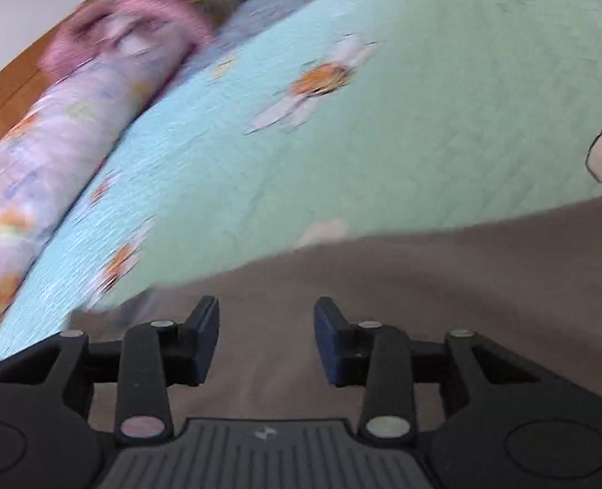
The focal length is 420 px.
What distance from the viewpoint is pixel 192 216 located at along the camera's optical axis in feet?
1.448

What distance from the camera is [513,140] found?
0.218 metres

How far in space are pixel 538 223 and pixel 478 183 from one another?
0.194 ft

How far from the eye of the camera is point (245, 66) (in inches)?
28.64

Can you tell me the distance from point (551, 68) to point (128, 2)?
4.550ft

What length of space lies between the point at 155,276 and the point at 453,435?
0.392 meters

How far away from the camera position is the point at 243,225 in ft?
1.174

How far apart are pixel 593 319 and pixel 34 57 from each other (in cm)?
184.7

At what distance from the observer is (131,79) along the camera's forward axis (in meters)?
1.106

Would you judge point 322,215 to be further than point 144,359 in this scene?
Yes

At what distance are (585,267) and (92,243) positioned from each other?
26.45 inches

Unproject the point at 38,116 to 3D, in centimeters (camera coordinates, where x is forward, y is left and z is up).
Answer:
(94.0, 71.4, 33.9)

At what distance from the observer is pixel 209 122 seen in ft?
2.053

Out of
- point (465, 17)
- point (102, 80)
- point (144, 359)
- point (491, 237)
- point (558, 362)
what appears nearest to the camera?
point (144, 359)

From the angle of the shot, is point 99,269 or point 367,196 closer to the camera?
point 367,196

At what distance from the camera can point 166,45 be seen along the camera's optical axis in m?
1.217

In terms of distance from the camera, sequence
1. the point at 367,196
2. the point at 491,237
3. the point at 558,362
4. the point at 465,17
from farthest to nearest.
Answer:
the point at 465,17
the point at 367,196
the point at 491,237
the point at 558,362

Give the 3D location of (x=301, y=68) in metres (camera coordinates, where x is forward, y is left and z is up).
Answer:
(0.527, -0.002, 0.235)

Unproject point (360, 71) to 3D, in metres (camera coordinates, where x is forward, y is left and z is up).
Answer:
(0.407, -0.064, 0.178)

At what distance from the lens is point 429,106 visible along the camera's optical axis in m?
0.293

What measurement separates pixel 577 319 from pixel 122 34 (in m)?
1.364

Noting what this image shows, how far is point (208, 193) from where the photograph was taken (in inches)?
17.83

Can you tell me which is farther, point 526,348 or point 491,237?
point 491,237
